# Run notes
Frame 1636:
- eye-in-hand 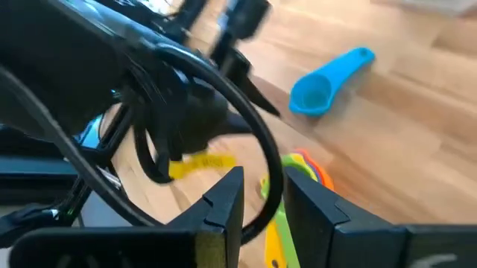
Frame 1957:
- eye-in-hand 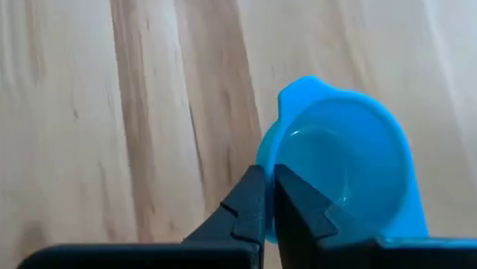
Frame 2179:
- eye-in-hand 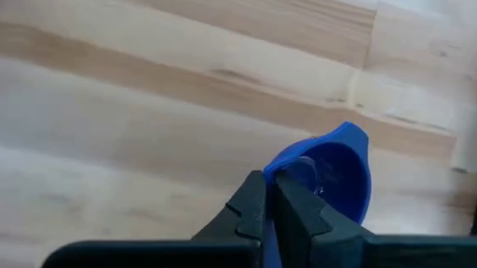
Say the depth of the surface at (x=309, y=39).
Around 15.8 centimetres.

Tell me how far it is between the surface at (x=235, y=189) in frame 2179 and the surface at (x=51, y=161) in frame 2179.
Around 9.7 centimetres.

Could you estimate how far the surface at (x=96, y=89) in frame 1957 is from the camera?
Around 20.4 centimetres.

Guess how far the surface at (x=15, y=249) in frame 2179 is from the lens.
Around 13.9 centimetres.

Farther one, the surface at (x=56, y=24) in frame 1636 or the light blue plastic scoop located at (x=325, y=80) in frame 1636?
The light blue plastic scoop located at (x=325, y=80) in frame 1636.

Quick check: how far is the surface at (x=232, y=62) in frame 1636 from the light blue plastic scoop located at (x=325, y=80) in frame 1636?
Around 19.4 centimetres.

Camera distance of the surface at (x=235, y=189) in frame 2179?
Around 15.5 centimetres.

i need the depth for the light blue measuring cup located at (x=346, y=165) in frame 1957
Around 14.2 centimetres.

